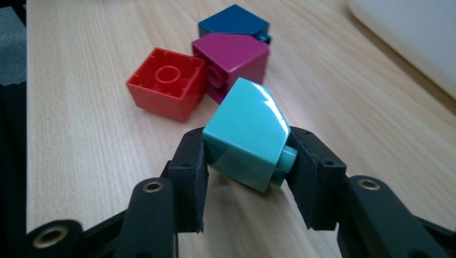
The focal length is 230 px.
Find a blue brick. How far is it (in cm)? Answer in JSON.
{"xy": [233, 20], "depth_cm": 13.6}
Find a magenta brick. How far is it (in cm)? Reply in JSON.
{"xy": [233, 59], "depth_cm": 11.7}
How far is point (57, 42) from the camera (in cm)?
16.9
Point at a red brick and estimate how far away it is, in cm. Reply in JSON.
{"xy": [167, 83], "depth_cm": 12.0}
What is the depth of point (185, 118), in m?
0.129
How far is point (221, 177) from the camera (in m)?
0.115
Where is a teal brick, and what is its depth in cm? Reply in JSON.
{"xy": [244, 131], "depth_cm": 7.6}
